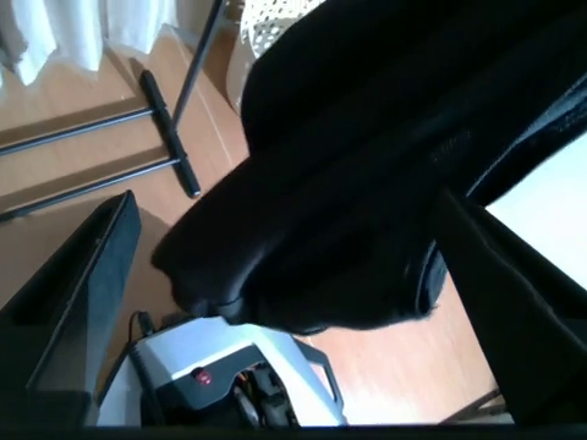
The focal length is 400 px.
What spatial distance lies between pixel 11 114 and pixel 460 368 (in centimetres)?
162.9

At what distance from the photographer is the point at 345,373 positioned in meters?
1.26

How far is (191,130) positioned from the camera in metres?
1.19

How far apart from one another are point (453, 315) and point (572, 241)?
45.0cm

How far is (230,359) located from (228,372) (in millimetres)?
27

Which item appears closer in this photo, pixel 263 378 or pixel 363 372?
pixel 263 378

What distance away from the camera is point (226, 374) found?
0.87 metres

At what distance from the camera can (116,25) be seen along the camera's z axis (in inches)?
40.53

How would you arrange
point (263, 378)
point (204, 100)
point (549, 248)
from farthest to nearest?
point (549, 248)
point (204, 100)
point (263, 378)

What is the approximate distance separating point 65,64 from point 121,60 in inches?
6.11

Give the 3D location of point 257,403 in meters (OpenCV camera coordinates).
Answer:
(-0.088, 0.439, 0.942)

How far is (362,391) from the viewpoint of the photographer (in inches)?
50.12

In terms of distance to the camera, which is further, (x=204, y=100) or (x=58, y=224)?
(x=204, y=100)

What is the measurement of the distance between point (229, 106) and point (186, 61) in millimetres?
192

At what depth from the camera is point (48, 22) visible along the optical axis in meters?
0.90

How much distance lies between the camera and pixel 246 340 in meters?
0.90

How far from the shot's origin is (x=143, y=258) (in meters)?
1.05

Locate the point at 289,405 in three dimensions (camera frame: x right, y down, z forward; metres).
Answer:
(-0.012, 0.434, 0.931)

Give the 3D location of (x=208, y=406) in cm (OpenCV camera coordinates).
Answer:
(-18.7, 40.8, 85.3)

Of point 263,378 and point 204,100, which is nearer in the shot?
point 263,378

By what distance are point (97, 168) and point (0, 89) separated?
1.035 ft

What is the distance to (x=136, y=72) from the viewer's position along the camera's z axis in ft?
3.76

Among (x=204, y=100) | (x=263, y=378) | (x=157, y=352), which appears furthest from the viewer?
(x=204, y=100)
